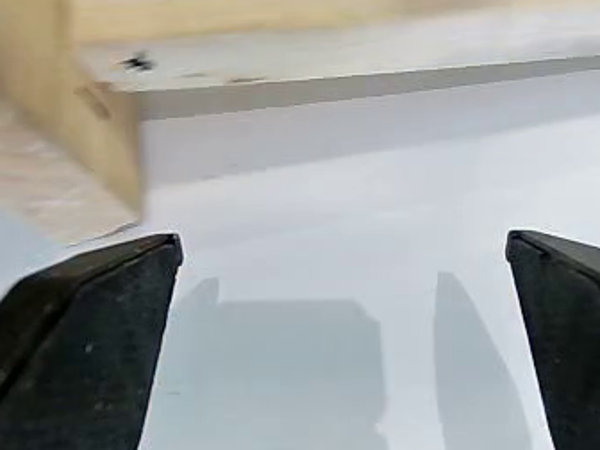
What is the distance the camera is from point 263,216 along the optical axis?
157 millimetres

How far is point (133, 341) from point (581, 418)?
66 millimetres

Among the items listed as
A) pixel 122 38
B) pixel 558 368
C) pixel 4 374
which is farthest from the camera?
pixel 122 38

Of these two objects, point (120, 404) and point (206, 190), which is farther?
point (206, 190)

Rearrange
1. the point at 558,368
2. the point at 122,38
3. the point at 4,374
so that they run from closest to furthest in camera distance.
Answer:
the point at 4,374, the point at 558,368, the point at 122,38

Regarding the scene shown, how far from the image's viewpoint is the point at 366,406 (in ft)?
0.421

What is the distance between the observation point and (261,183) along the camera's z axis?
163 millimetres

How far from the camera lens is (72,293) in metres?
0.071

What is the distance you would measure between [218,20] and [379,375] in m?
0.095

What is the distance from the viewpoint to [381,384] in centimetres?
13.0

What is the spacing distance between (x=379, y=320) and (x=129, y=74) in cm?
9.2

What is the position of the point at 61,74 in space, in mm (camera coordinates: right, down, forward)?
(-59, -37, 138)

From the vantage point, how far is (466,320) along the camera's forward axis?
133mm

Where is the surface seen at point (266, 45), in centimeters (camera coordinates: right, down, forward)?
(-0.8, -4.5, 13.6)

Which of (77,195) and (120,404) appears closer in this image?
(120,404)

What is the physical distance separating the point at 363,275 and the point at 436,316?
22mm

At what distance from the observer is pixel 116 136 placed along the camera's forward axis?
16.2cm

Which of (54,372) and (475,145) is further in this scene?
(475,145)

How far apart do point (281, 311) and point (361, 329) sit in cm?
2.2

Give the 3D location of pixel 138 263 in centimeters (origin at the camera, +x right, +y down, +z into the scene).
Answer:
(-2.6, 0.6, 9.0)

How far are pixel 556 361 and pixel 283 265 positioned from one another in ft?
0.266

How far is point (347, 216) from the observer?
5.99 inches

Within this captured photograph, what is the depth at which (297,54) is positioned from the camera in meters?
0.139
